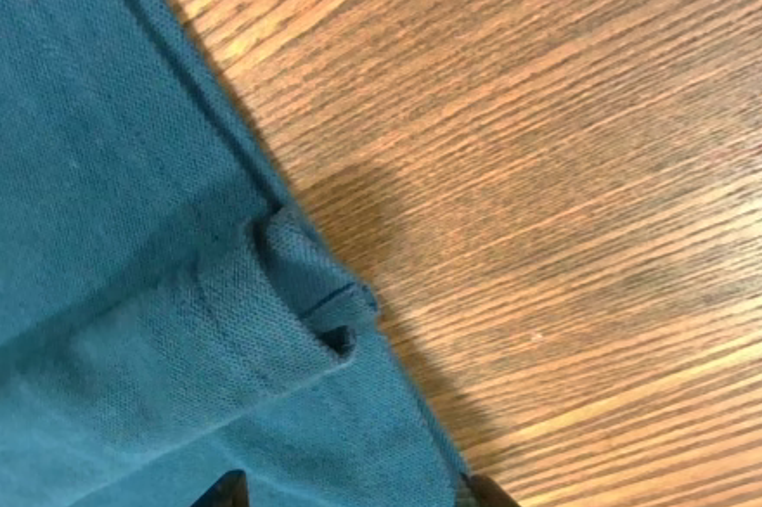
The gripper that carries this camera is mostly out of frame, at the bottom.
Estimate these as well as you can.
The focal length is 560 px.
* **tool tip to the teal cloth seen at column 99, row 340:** 10.0 cm
